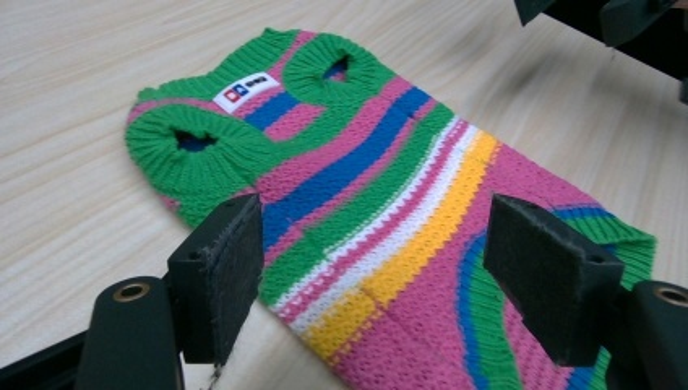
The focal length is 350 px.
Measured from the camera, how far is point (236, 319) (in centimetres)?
7.9

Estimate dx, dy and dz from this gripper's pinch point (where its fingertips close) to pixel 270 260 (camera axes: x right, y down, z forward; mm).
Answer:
(-41, 20, 36)

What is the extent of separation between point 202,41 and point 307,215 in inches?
6.20

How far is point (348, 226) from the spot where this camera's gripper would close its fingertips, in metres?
0.053

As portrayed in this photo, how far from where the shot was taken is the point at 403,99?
8.64 inches

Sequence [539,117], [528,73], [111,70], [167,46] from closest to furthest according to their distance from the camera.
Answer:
1. [111,70]
2. [167,46]
3. [539,117]
4. [528,73]

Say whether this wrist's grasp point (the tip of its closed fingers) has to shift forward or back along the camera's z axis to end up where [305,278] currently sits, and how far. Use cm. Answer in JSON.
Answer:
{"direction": "forward", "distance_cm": 3.3}

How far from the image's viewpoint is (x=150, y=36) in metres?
0.231

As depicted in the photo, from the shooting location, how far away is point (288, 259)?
5.92 inches

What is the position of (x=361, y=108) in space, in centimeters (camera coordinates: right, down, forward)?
(1.0, -5.2, 21.0)

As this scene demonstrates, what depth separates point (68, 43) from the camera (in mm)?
215

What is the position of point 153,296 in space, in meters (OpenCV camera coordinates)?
(-0.035, 0.018, 0.064)

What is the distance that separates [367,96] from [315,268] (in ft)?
0.380

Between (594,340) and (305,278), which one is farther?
(305,278)

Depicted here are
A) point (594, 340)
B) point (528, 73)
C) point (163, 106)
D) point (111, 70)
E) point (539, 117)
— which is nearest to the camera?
point (594, 340)

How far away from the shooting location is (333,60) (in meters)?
0.233

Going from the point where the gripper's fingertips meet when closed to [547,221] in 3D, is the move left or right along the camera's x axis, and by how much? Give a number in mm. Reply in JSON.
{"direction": "right", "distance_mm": 36}

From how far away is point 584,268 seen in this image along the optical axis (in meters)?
0.065

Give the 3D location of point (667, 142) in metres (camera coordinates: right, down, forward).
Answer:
(0.244, -0.040, 0.264)

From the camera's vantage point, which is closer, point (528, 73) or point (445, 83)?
point (445, 83)

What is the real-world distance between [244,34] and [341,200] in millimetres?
157

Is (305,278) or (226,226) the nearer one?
(226,226)

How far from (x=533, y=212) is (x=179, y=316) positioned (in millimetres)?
81

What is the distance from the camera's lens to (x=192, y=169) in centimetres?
15.9

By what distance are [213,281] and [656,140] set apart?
0.329 metres

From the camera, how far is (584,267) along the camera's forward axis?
6.5 centimetres

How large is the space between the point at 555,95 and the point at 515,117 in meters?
0.056
